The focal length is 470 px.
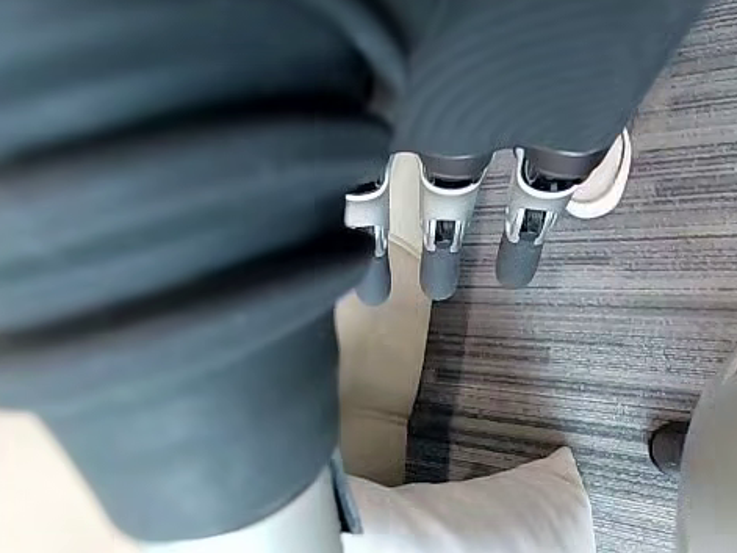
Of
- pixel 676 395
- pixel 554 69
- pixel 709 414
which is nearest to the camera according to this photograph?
pixel 554 69

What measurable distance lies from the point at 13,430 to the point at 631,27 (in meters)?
0.489

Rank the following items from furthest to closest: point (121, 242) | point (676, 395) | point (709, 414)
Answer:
point (676, 395), point (709, 414), point (121, 242)

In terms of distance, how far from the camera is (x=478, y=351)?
623mm

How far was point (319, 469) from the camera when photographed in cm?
7.2

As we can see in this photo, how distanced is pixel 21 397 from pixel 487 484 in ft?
1.456

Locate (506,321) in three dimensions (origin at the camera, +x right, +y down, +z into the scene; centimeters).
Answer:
(18.4, 6.1, 61.4)

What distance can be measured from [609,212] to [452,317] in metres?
0.239

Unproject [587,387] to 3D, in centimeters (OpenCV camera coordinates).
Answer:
(26.7, 13.4, 54.5)

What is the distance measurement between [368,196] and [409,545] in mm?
271

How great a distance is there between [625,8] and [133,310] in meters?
0.073

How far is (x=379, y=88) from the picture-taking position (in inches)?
2.51

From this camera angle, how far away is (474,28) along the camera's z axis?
0.217ft

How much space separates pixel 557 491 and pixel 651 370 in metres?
0.180

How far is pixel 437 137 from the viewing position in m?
0.087

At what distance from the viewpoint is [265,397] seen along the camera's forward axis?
2.45 inches

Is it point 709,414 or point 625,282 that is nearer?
point 709,414

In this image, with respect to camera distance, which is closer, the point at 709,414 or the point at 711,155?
the point at 709,414

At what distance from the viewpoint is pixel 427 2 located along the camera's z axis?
0.198ft

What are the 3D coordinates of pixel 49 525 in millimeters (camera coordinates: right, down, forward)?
(-239, 187, 353)

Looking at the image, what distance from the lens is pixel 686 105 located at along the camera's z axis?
56.5 centimetres

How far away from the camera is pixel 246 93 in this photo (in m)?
0.051

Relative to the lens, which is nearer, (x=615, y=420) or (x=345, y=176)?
(x=345, y=176)
